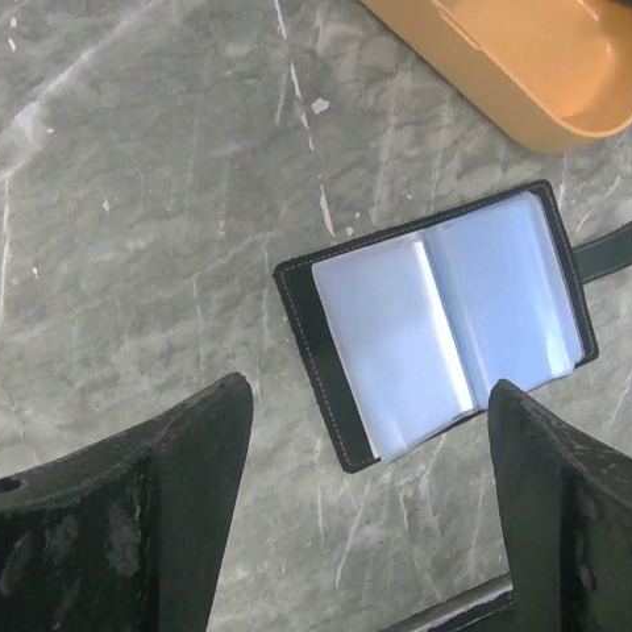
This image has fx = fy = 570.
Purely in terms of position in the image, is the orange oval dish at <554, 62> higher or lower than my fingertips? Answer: In the image, the orange oval dish at <554, 62> appears higher than the fingertips.
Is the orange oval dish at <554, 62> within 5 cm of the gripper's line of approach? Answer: No.
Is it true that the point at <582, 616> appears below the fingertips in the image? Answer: Yes.
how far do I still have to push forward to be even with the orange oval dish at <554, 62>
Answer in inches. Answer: Still 8.8 in.
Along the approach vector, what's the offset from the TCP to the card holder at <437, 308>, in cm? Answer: Close to 10.0 cm.
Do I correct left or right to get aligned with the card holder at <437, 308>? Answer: The answer is right.
